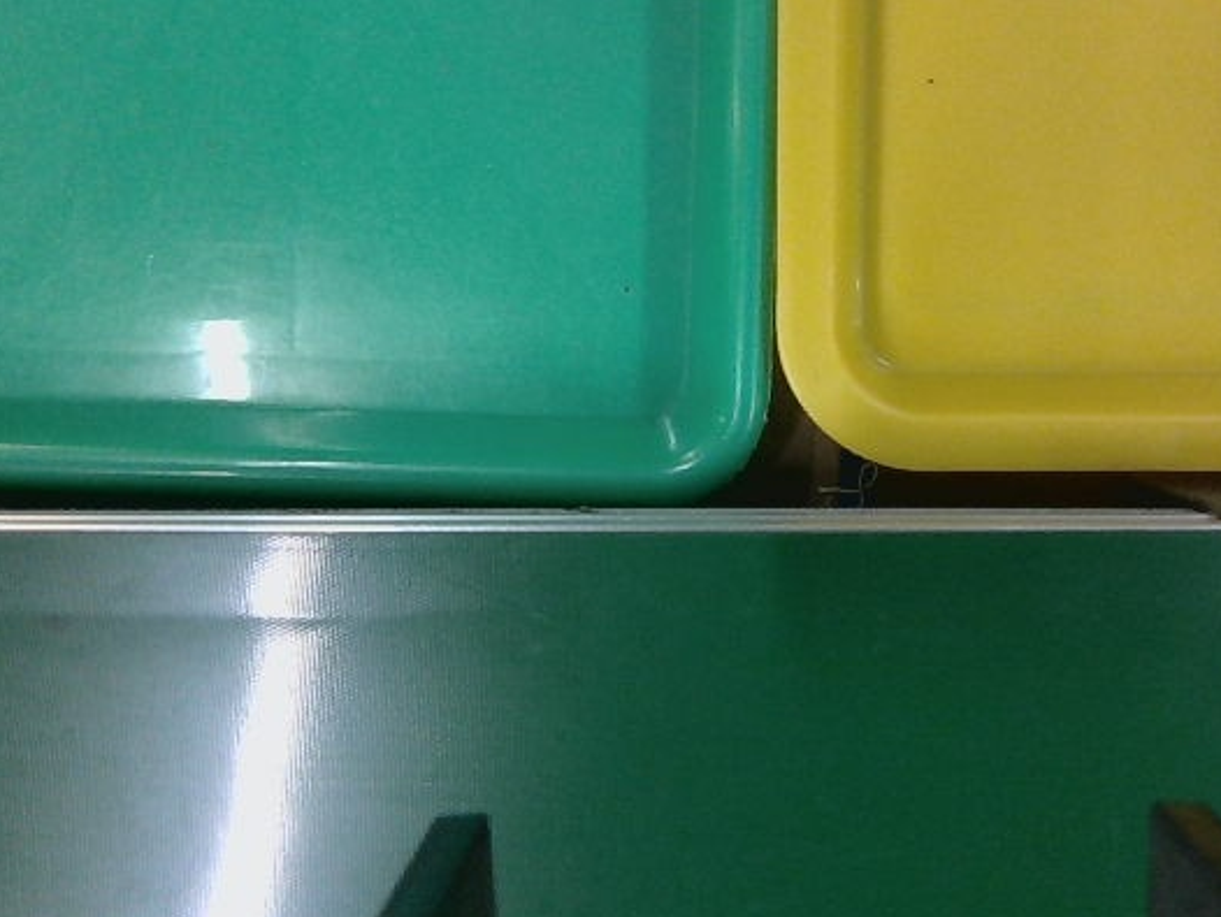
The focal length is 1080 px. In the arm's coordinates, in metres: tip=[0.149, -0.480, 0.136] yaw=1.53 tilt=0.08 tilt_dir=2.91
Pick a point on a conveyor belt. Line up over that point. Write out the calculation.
Conveyor belt: pixel (732, 674)
Where the gripper would land: (785, 702)
Error right in the picture ≈ -0.011 m
Error up in the picture ≈ 0.007 m
Picture right, in the arm's axes = (cos(yaw), sin(yaw)) = (cos(1.53), sin(1.53)) = (0.041, 0.999)
Picture up, in the arm's axes = (-sin(yaw), cos(yaw)) = (-0.999, 0.041)
Move = error right * picture right + error up * picture up = -0.011 * (0.041, 0.999) + 0.007 * (-0.999, 0.041) = (-0.007, -0.011) m
New position = tip + move = (0.149, -0.480) + (-0.007, -0.011) = (0.142, -0.491) m
Distance to move = sqrt((-0.007)^2 + (-0.011)^2) = 0.013 m
Lined up before the move (within 0.02 m)? 0.013 < 0.02, so yes
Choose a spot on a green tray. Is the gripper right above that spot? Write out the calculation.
Green tray: pixel (360, 117)
Where the gripper would land: (785, 702)
Error right in the picture ≈ -0.105 m
Error up in the picture ≈ 0.142 m
Picture right, in the arm's axes = (cos(yaw), sin(yaw)) = (cos(1.53), sin(1.53)) = (0.041, 0.999)
Picture up, in the arm's axes = (-sin(yaw), cos(yaw)) = (-0.999, 0.041)
Move = error right * picture right + error up * picture up = -0.105 * (0.041, 0.999) + 0.142 * (-0.999, 0.041) = (-0.146, -0.099) m
New position = tip + move = (0.149, -0.480) + (-0.146, -0.099) = (0.003, -0.579) m
Distance to move = sqrt((-0.146)^2 + (-0.099)^2) = 0.176 m
Lined up (within 0.02 m)? 0.176 >= 0.02, so no
